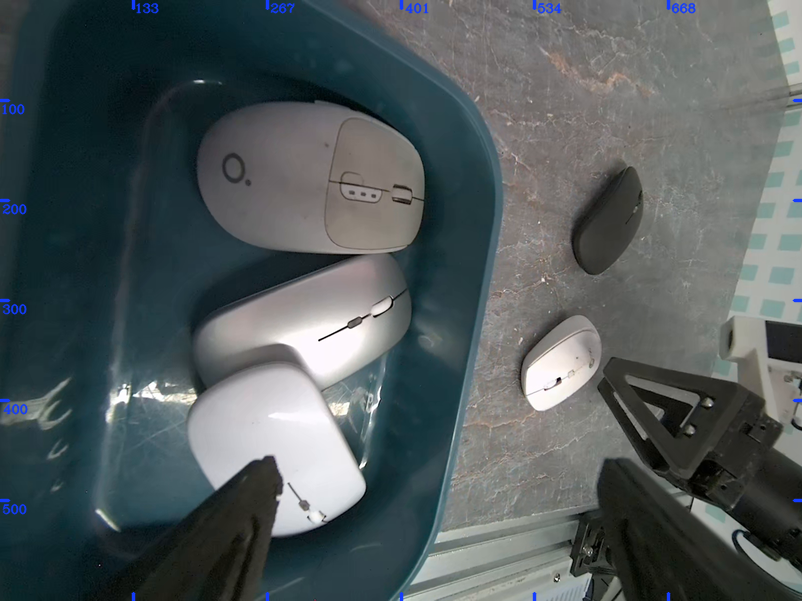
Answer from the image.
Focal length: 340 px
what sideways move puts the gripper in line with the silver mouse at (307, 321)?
Should be 0.060 m to the left.
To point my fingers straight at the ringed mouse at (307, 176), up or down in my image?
It's up.
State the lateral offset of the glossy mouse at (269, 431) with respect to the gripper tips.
From here, 0.076 m to the left.
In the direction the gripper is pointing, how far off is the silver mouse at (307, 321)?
The silver mouse at (307, 321): 0.076 m.
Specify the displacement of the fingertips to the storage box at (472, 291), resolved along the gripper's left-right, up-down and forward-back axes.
I'd say 0.021 m to the right, 0.008 m up and 0.096 m forward.
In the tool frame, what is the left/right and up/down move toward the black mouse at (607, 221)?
Translate 0.159 m to the right and 0.003 m up.
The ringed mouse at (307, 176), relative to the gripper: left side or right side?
Left!
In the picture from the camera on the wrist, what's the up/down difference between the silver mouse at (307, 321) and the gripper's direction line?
Just 0.003 m up.
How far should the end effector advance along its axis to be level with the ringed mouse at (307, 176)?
Around 0.085 m to go.
